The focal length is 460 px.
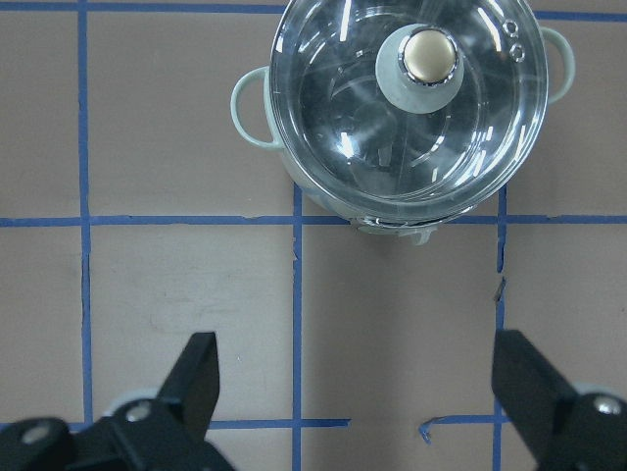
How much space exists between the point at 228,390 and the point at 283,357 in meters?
0.073

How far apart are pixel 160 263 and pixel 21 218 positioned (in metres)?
0.161

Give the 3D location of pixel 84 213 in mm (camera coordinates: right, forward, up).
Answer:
(-264, 511, 23)

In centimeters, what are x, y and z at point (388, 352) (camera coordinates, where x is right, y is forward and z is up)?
(7.8, 53.4, -13.8)

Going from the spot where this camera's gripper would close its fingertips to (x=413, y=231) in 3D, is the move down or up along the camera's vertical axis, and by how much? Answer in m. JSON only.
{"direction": "up", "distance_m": 0.041}

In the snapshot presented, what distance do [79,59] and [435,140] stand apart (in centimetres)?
39.9

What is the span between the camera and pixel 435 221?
0.403m

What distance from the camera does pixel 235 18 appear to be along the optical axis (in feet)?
1.678

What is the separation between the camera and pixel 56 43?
503 mm

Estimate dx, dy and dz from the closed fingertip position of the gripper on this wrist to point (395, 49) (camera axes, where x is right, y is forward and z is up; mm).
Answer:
(44, 186, 177)

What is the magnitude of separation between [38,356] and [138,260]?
0.516ft

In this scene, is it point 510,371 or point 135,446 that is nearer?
point 135,446

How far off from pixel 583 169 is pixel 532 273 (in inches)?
5.34

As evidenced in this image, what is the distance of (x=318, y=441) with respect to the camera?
0.534 m

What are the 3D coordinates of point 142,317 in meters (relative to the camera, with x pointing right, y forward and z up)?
(-0.203, 0.520, -0.095)

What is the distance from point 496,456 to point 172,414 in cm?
54.7

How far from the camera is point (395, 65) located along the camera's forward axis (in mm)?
342

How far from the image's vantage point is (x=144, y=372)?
52.3 cm

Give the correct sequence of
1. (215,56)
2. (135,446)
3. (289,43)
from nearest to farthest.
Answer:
(135,446) → (289,43) → (215,56)

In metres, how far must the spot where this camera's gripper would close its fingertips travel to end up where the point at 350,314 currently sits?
0.376

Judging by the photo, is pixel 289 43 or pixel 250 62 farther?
pixel 250 62

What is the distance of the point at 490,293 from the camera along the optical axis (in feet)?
1.761

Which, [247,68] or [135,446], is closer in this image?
[135,446]

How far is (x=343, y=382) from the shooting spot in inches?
20.98

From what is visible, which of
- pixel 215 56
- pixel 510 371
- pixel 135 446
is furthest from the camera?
pixel 215 56

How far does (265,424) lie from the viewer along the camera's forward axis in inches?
20.92

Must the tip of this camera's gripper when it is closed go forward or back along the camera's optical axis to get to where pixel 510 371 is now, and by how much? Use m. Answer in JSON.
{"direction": "back", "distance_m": 0.028}
